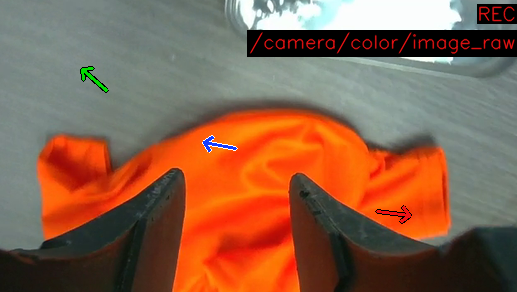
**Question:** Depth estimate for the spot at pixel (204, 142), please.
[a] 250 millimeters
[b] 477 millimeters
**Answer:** [a] 250 millimeters

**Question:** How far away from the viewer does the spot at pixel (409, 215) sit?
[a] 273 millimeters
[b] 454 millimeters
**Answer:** [a] 273 millimeters

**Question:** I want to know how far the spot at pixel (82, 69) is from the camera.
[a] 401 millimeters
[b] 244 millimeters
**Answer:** [b] 244 millimeters

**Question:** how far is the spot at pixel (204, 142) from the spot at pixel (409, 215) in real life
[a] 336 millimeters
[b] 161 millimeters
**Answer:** [b] 161 millimeters

